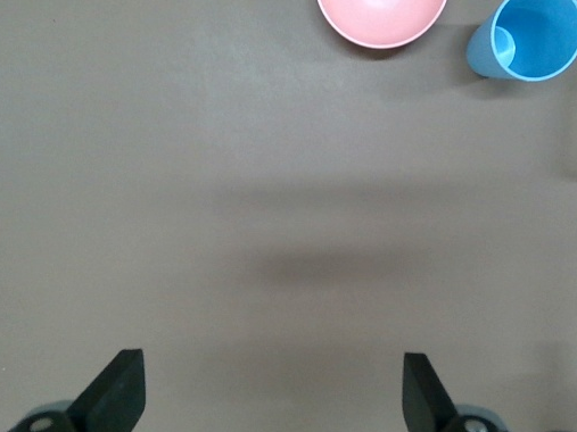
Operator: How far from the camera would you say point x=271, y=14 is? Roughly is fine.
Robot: Approx. 0.48 m.
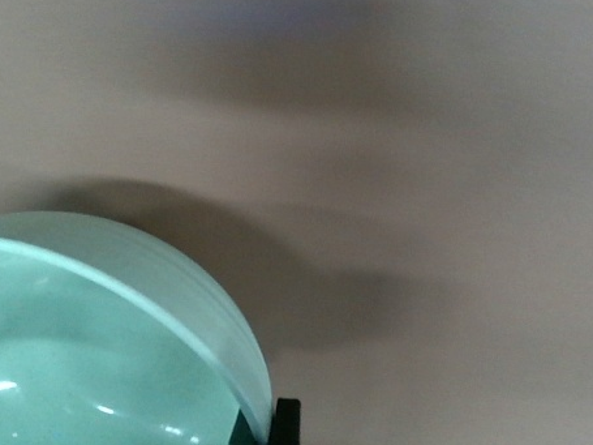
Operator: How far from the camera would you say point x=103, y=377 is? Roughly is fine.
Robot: Approx. 0.18 m.
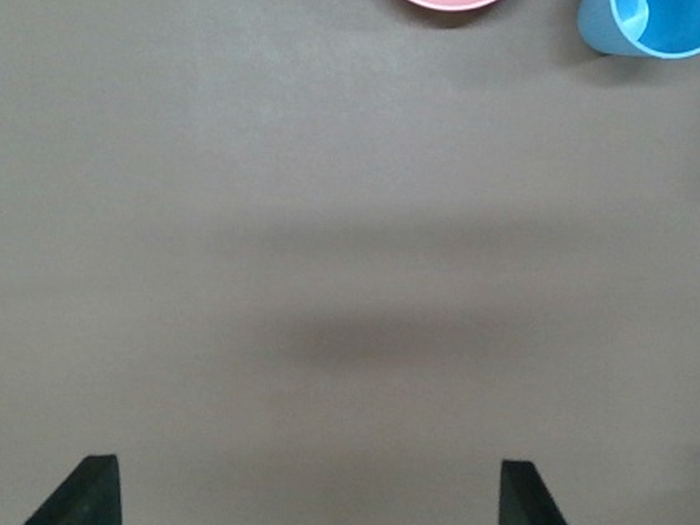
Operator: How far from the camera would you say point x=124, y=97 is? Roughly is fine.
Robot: Approx. 0.51 m.
